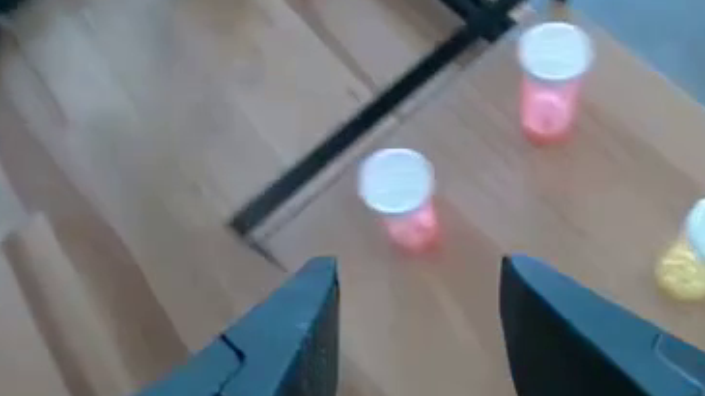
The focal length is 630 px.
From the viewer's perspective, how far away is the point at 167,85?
533 millimetres

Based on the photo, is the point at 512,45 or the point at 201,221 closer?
the point at 512,45

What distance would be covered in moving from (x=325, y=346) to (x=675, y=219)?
23.5 cm

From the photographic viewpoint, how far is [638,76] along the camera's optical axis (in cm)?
29.8

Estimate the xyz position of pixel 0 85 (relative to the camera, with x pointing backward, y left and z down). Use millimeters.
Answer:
(-570, 319, -102)

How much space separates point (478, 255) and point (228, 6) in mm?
370

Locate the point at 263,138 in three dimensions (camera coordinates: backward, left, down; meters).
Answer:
(-0.495, 0.070, -0.048)

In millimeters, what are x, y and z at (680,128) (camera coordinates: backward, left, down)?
(-284, -153, -32)

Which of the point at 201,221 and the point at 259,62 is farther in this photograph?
the point at 259,62

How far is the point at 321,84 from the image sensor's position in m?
0.502

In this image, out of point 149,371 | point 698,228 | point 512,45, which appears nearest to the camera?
point 698,228

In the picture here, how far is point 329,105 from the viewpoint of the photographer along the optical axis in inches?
19.47

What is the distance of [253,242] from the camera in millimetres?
294

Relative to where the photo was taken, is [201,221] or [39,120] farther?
[39,120]

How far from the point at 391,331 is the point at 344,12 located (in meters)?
0.327

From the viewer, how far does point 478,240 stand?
284 millimetres

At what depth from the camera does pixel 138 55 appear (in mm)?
551

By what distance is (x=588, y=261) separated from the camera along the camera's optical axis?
0.272m

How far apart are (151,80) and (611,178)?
1.305 ft

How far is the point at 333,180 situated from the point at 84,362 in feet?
0.886

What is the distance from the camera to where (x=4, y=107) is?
1.835ft

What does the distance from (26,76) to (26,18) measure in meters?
0.067

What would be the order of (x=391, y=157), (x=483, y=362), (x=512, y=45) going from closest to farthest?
(x=391, y=157)
(x=483, y=362)
(x=512, y=45)
